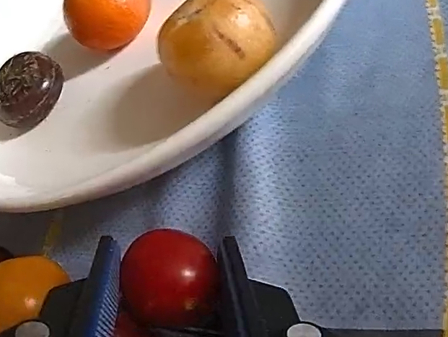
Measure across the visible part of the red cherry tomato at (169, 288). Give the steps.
Physical span ≈ 2.9 cm
Edges: (166, 329), (174, 229)
Apparent span = √((174 - 166)² + (329 - 229)²) = 100 px
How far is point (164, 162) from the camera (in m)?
0.127
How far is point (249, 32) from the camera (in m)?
0.136
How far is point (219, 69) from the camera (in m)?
0.139
